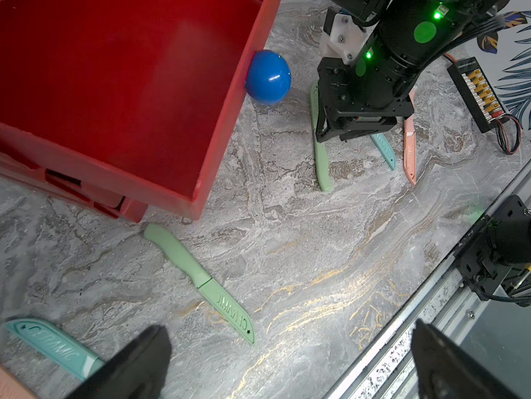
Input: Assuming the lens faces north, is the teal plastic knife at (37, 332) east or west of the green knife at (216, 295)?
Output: West.
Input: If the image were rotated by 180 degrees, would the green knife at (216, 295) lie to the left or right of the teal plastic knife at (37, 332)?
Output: Left.
